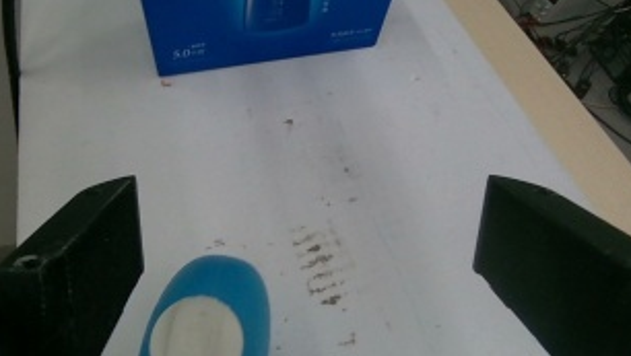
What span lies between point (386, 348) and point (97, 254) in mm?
308

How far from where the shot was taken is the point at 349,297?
14.25 inches

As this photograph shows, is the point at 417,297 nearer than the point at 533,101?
Yes

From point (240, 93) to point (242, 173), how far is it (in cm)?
9.8

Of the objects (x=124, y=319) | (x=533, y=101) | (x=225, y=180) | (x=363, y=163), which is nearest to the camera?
(x=124, y=319)

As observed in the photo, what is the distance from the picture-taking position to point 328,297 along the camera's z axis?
0.360m

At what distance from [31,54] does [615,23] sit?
1.655 meters

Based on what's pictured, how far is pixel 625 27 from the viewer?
146.9cm

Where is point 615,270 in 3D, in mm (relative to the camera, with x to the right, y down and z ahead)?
(44, 14, 71)

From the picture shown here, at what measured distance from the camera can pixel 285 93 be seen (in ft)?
1.521

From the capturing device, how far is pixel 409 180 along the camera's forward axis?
0.428 meters

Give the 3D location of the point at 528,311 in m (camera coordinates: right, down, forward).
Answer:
(0.040, 0.026, 0.090)

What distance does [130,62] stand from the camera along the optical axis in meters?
0.460

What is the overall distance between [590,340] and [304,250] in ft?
1.013

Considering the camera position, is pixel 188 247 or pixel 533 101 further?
pixel 533 101

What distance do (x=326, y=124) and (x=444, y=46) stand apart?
18.8 cm

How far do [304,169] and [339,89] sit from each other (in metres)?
0.109

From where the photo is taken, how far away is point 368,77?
49.1 centimetres

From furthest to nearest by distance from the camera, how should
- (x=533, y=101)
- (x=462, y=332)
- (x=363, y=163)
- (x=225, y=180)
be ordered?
(x=533, y=101), (x=363, y=163), (x=225, y=180), (x=462, y=332)

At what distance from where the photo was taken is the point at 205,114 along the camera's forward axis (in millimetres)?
437

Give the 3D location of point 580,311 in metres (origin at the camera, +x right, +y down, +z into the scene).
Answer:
(0.043, 0.022, 0.077)

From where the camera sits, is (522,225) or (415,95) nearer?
(522,225)

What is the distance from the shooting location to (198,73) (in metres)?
0.464
